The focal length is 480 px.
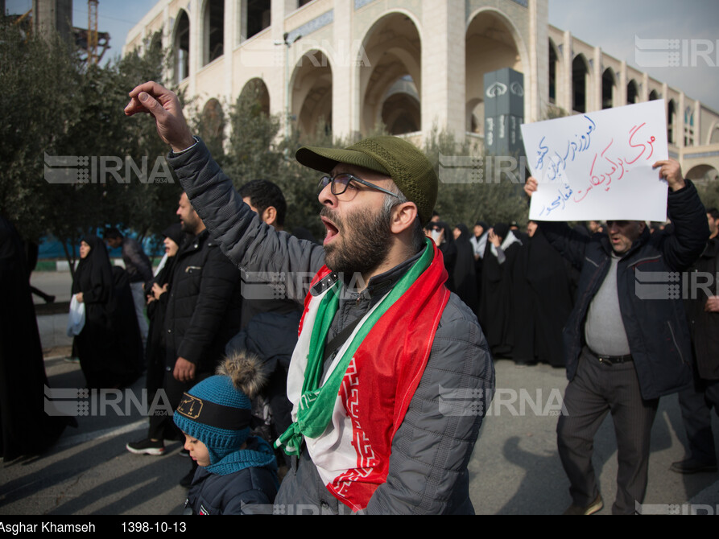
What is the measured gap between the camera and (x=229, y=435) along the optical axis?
2.12 m

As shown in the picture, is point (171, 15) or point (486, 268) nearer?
point (486, 268)

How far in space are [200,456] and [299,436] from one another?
84cm

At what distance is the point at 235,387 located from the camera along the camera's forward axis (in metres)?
2.29

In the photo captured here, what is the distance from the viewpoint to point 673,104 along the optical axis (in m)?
41.8

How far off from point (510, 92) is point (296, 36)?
40.7ft

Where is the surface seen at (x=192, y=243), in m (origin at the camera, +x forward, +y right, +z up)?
(3.70, -1.29, 0.20)

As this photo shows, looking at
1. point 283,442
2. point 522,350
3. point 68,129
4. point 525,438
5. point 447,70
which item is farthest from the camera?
point 447,70

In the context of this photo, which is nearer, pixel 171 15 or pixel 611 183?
pixel 611 183

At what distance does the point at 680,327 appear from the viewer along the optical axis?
2966mm

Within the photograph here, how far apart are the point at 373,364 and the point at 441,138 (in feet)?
59.7

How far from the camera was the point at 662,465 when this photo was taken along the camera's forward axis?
154 inches

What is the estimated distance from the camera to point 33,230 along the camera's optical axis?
349 inches

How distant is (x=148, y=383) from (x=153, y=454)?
2.08 ft

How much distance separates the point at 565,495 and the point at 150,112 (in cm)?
358

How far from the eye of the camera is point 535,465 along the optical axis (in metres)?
3.91

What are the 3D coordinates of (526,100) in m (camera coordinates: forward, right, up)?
(22.83, 8.00, 8.09)

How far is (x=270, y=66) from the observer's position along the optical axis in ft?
88.8

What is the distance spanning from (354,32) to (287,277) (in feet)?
76.6

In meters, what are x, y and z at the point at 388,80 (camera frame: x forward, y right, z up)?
(29.23, 1.78, 11.54)

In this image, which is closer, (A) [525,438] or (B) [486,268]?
(A) [525,438]

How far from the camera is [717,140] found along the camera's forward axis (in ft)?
150

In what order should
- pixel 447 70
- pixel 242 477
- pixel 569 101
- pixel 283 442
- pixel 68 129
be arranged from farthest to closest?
pixel 569 101, pixel 447 70, pixel 68 129, pixel 242 477, pixel 283 442
